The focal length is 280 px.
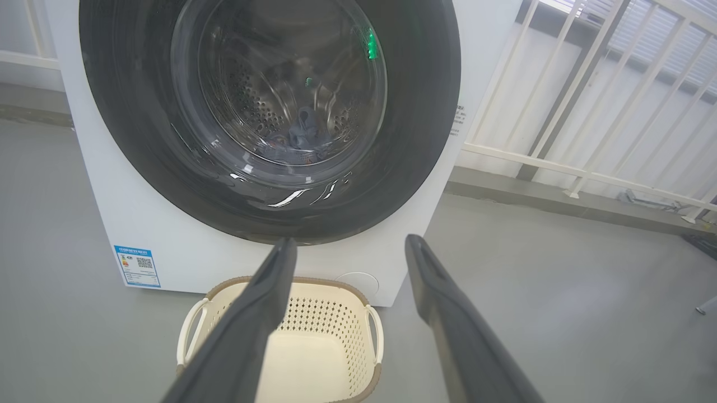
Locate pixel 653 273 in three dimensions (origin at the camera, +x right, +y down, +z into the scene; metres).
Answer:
(1.268, 0.325, 1.110)

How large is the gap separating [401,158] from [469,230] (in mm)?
813

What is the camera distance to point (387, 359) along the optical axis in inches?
21.52

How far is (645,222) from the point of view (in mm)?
1525

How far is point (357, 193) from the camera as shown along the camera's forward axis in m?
0.428

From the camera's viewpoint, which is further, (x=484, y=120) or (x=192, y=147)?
(x=484, y=120)

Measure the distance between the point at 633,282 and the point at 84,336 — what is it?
1655 millimetres

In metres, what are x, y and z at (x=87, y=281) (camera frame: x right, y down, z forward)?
(-0.562, 0.173, 0.536)

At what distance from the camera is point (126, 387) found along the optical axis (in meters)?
0.406

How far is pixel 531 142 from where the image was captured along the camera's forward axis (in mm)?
1440

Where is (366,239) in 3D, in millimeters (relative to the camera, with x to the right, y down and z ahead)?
(14, 80, 521)

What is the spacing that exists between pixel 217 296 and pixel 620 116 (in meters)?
1.944

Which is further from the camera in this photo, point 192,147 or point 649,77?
point 649,77

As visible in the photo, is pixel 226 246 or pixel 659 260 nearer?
pixel 226 246

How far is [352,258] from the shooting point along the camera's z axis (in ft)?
1.783

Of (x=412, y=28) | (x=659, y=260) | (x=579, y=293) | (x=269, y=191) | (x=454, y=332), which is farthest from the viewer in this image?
(x=659, y=260)

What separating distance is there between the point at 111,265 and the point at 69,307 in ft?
0.361

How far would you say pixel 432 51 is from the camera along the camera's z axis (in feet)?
1.083

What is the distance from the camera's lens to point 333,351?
0.537 metres

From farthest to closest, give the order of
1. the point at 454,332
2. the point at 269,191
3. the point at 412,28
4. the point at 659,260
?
1. the point at 659,260
2. the point at 269,191
3. the point at 412,28
4. the point at 454,332

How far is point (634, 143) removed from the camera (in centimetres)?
145.0

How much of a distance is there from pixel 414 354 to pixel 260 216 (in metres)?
0.430

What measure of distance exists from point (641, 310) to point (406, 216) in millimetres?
1004
